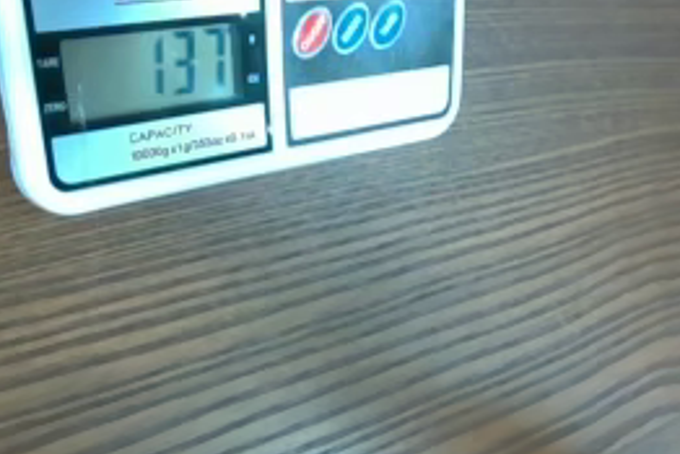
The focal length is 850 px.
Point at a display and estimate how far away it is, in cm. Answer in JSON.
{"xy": [146, 71], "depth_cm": 21.3}
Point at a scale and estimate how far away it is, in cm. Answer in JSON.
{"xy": [227, 3], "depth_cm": 22.0}
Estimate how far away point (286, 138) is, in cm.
24.5
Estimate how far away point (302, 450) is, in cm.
29.2
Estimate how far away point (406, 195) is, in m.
0.30
